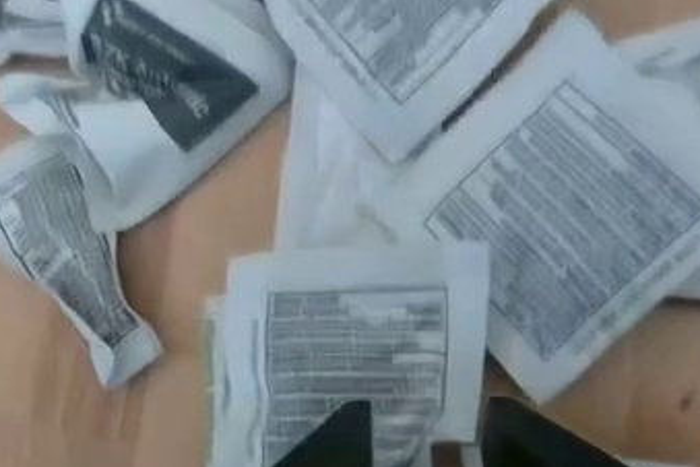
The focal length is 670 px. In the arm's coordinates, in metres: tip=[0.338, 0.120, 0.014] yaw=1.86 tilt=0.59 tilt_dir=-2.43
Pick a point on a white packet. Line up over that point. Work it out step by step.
White packet: at (356, 356)
Going straight down, the gripper lands at: (437, 424)
Gap right in the image: about -0.014 m
Gap up in the image: about 0.012 m
Image right, in the arm's axes = (cos(yaw), sin(yaw)) = (cos(1.86), sin(1.86)) = (-0.285, 0.958)
Image up, in the arm's axes = (-sin(yaw), cos(yaw)) = (-0.958, -0.285)
Move = gap right * image right + gap up * image up = -0.014 * (-0.285, 0.958) + 0.012 * (-0.958, -0.285) = (-0.008, -0.017) m
New position = tip + move = (0.338, 0.120) + (-0.008, -0.017) = (0.330, 0.103) m
Length of the move = sqrt((-0.008)^2 + (-0.017)^2) = 0.019 m
Lined up already (within 0.02 m)? 0.019 < 0.02, so yes
